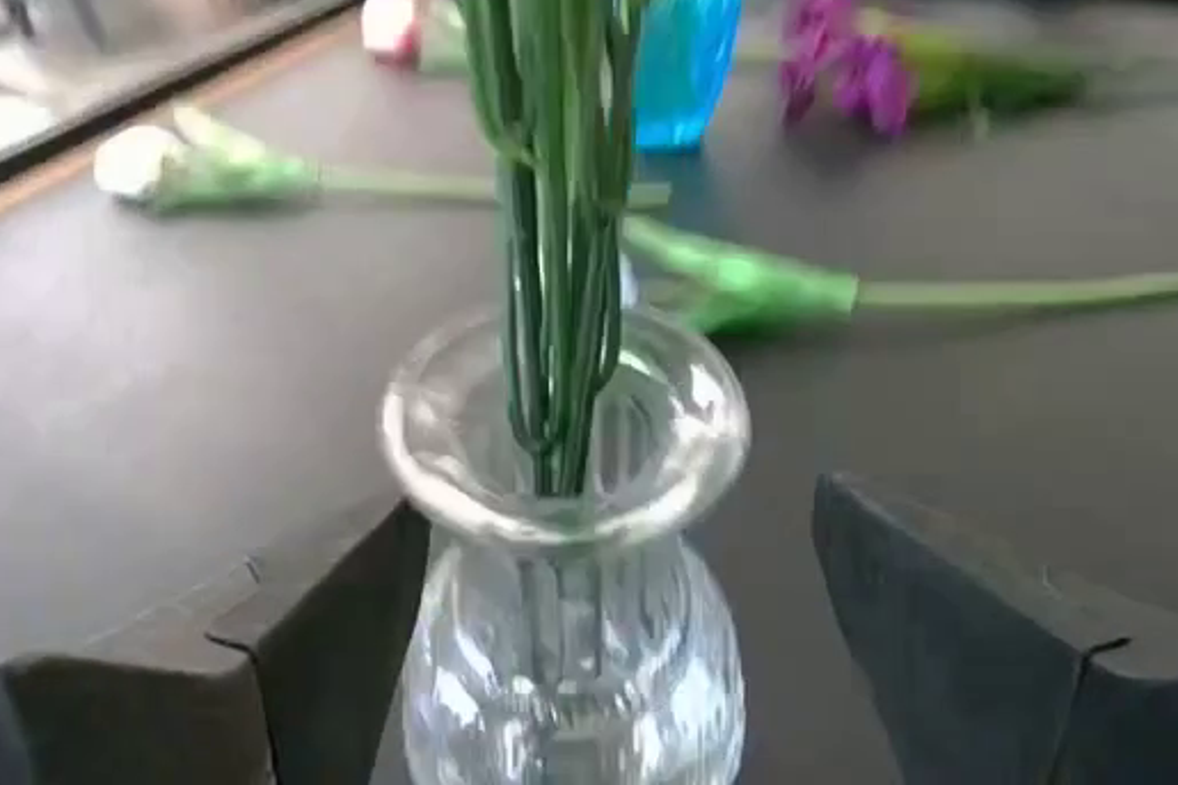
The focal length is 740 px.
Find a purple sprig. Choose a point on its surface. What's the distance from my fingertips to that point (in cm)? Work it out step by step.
Where the fingertips would meet: pixel (632, 509), depth ≈ 11.0 cm
Purple sprig: pixel (840, 56), depth ≈ 42.5 cm
Ahead = object depth − fingertip depth = 42.5 − 11.0 = 31.5 cm
Right of the fingertips ≈ 15.0 cm
Down from the fingertips ≈ -20.6 cm
Distance = √(ahead² + right² + down²) = √(31.5² + 15.0² + (-20.6)²) = 40.5 cm
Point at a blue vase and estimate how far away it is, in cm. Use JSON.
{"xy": [691, 14], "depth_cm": 37.8}
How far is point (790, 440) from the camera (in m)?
0.271
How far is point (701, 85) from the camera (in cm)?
40.4
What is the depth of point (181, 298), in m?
0.360
